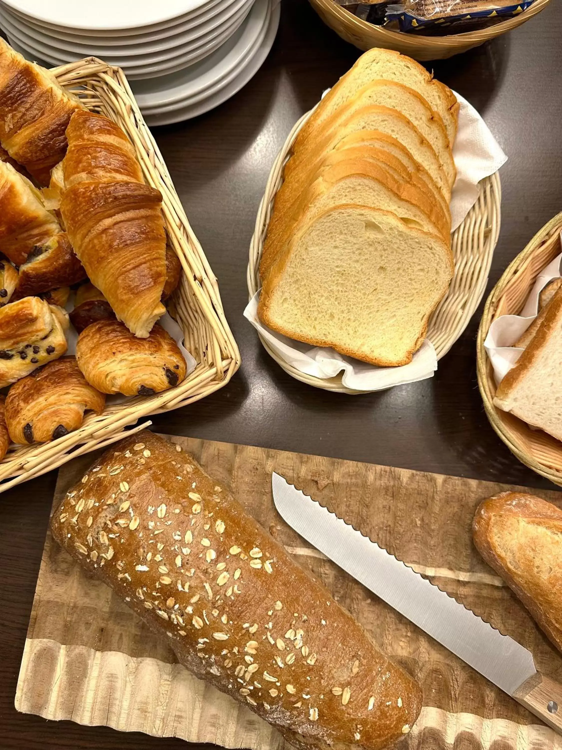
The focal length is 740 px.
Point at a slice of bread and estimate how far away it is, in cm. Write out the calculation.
Location: (357, 283)
Edge pixels: (262, 291), (449, 279)
Apparent span = √((449 − 262)² + (291 − 279)²) = 187 px
Real span ≈ 12.2 cm
Distance = focal length × real span ÷ apparent span = 740 × 12.2 ÷ 187 = 48.3 cm
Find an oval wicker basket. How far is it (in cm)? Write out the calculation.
Location: (460, 287)
Edge pixels: (251, 253), (489, 269)
Apparent span = √((489 − 251)² + (269 − 253)²) = 239 px
Real span ≈ 15.7 cm
Distance = focal length × real span ÷ apparent span = 740 × 15.7 ÷ 239 = 48.6 cm
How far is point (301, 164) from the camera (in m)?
0.480
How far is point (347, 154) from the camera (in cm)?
44.9
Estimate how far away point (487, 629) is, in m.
0.475
